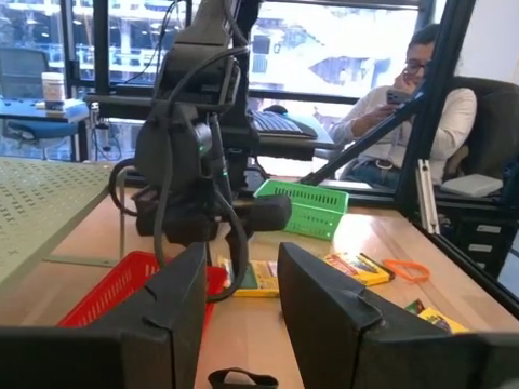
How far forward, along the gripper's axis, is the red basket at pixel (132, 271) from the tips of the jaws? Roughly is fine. 24 cm from the fingertips.
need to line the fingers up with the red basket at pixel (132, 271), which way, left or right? Going by the photo, left.
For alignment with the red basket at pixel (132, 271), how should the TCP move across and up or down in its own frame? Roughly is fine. The gripper should go 10 cm left and 16 cm down.
